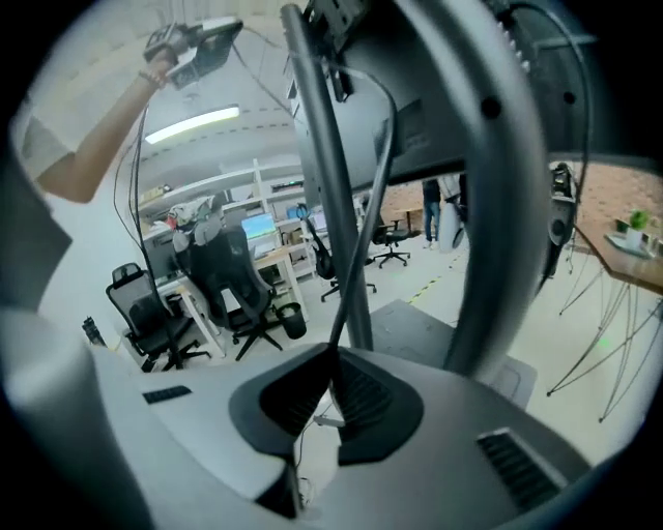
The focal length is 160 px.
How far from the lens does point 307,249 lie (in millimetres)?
2435

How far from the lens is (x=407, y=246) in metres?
3.105

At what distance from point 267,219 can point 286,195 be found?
0.814 meters

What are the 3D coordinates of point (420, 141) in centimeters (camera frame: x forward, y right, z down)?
(14.4, 10.5, -14.7)

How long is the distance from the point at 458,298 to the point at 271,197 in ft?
8.536

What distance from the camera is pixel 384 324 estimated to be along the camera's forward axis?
43.4 cm

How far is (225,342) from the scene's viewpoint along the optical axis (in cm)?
134.2

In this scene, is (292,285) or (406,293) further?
(406,293)

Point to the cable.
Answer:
(376, 196)

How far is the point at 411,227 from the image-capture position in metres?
3.985

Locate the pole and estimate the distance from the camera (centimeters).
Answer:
(316, 155), 20.0 centimeters

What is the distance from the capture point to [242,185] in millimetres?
2254

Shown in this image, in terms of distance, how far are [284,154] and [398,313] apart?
3.309 meters

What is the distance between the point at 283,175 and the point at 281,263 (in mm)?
1517

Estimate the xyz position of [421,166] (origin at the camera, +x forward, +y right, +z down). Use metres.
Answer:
(0.157, 0.108, -0.118)

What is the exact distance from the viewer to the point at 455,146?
112 millimetres

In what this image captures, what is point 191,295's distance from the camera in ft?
3.219

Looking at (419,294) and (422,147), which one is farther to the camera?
(419,294)

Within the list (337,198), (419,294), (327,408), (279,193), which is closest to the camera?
(337,198)
